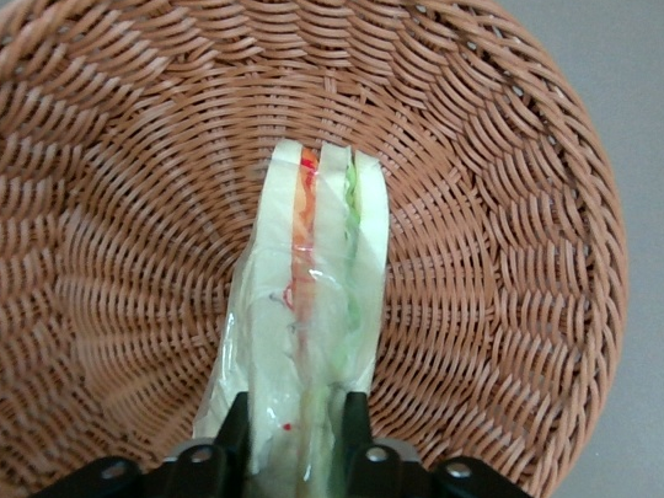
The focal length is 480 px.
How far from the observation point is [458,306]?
9.14 inches

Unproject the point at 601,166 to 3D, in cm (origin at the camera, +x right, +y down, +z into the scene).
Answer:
(10.3, -3.1, 18.0)

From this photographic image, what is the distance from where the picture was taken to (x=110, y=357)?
0.236 metres

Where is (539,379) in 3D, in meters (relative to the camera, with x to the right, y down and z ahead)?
(0.093, 0.059, 0.210)

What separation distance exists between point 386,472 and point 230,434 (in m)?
0.046

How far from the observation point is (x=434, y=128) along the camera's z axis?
22.0cm

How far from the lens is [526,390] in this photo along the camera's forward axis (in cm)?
21.3

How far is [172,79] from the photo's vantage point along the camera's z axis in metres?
0.217

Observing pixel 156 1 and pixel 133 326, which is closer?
pixel 156 1

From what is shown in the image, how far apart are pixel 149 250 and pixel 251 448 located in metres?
0.121

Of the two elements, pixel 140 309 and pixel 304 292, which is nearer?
pixel 304 292

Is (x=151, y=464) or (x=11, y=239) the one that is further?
(x=151, y=464)

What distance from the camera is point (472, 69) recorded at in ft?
0.612

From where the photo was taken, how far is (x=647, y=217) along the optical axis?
236 millimetres

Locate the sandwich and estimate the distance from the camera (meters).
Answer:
[310, 332], 0.158 meters

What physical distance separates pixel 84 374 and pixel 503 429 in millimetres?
210

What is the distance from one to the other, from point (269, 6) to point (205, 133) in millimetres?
63

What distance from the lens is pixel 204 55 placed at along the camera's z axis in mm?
211
